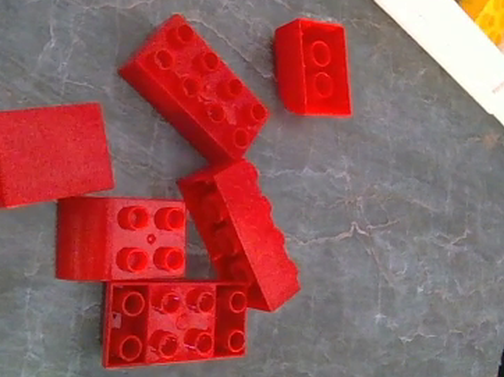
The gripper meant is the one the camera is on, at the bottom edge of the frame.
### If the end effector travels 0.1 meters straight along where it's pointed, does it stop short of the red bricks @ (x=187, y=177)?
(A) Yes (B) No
(A)

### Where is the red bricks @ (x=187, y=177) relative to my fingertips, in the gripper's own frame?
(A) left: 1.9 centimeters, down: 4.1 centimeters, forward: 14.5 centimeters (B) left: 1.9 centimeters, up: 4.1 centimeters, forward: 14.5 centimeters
(A)

